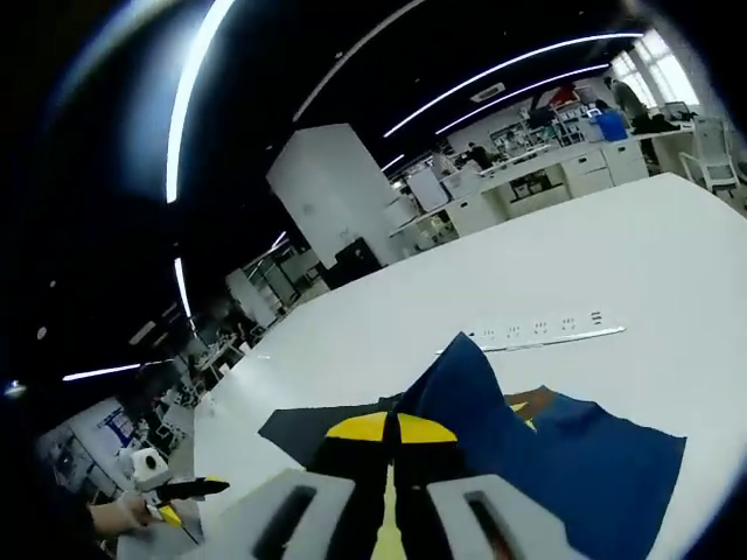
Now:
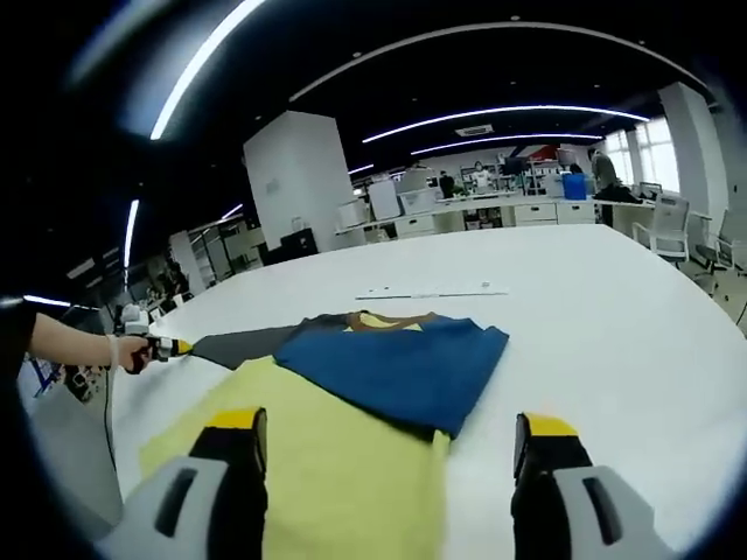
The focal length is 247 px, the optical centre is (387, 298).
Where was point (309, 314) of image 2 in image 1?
[387, 388]
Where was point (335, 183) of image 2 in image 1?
[371, 186]
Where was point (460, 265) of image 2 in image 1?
[550, 276]
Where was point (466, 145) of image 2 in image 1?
[485, 109]
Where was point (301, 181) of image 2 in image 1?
[337, 194]
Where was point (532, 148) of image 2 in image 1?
[548, 94]
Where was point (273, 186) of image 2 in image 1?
[309, 207]
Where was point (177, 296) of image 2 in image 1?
[243, 346]
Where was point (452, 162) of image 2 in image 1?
[477, 131]
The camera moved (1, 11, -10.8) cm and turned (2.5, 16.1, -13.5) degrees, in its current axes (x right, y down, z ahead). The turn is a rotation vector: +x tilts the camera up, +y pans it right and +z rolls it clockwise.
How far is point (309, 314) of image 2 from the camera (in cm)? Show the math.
Match in image 1: (387, 388)
Lens distortion: small
Without the rotation = (387, 388) rotated by (-2.5, -16.1, 13.5) degrees = (291, 394)
Parallax in y = 394 - 314 = 80 px
Pixels from centre = 394 - 298 = 96 px
Depth = (focal length * move down - pixels from centre * move ahead) / parallax = (247 * 11 - 96 * (-10.8)) / 80 = (2717 - (-1036.8)) / 80 = 3753.8 / 80 = 46.9 cm
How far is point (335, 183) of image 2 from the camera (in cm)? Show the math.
Match in image 1: (371, 186)
Lens distortion: too large to triangulate
Estimated depth ≈ 295.7 cm
